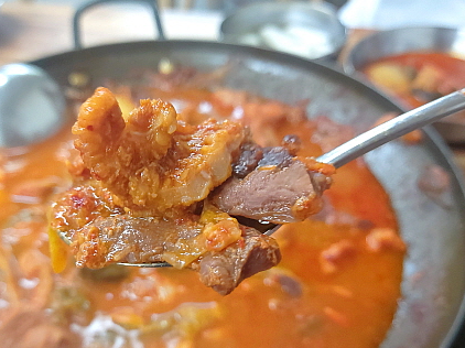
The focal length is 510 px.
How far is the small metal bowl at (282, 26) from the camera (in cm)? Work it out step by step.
Endpoints: (226, 16), (345, 41)
Real span ≈ 11.0 cm
Span in the image = √((345 − 226)² + (41 − 16)²) = 122 px
Distance from the camera = focal length × real span ÷ span in the image = 510 × 11.0 ÷ 122 = 46.0 cm
